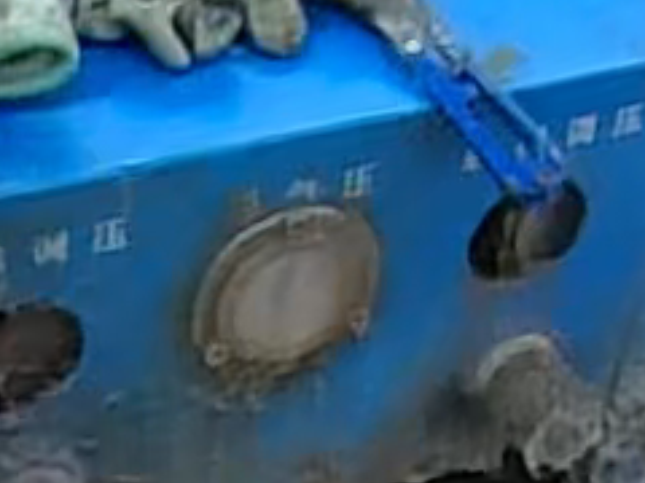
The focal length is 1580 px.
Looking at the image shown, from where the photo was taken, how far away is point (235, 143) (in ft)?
1.39

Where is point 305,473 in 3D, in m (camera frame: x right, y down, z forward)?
(-0.006, 0.074, 0.502)

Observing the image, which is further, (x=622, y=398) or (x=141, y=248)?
(x=622, y=398)

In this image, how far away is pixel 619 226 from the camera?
0.51 meters

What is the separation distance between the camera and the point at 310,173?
435mm

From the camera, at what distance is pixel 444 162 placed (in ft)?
1.48

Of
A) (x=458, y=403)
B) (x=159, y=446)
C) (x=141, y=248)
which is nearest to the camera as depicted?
(x=141, y=248)

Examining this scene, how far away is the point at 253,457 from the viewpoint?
0.49 meters

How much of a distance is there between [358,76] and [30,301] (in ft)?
0.37

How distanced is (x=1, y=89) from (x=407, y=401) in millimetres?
174

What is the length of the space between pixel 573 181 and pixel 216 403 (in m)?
0.13

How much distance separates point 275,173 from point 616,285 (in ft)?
0.48

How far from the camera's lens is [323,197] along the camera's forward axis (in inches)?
17.32

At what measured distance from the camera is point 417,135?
1.457 ft

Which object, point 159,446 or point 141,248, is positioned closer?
point 141,248

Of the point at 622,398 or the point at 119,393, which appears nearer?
the point at 119,393

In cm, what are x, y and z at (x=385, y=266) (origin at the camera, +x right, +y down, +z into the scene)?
(1.8, 0.7, 46.4)

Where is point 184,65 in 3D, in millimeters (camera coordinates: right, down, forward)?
(-38, -49, 437)

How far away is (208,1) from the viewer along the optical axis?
17.13 inches

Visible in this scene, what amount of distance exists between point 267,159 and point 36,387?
9.1 cm

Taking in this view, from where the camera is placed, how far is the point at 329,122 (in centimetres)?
43.5

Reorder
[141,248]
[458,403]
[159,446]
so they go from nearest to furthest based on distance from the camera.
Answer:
[141,248]
[159,446]
[458,403]

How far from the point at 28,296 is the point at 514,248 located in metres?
0.16
